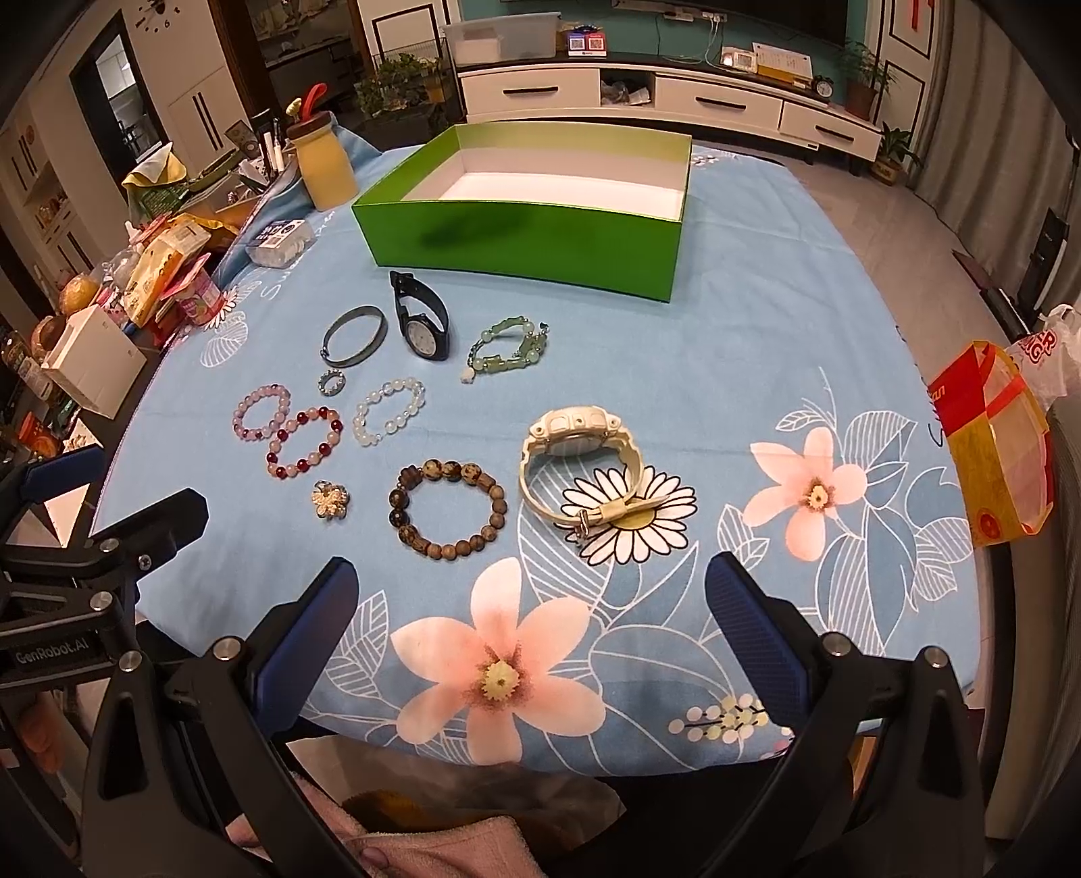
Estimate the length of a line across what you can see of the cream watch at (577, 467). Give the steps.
Physical size ≈ 6.1 cm
Opposite edges: (550, 411), (605, 523)
Size in pixels = √((605 - 550)² + (523 - 411)²) = 125 px
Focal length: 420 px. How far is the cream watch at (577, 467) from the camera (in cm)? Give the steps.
Distance from the camera = focal length × physical size / size in pixels = 420 × 6.1 / 125 = 20.5 cm
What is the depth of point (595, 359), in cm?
27.4
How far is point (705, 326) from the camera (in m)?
0.281
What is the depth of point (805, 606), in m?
0.179
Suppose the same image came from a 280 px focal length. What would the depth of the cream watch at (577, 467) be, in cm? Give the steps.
Distance from the camera = focal length × physical size / size in pixels = 280 × 6.1 / 125 = 13.7 cm
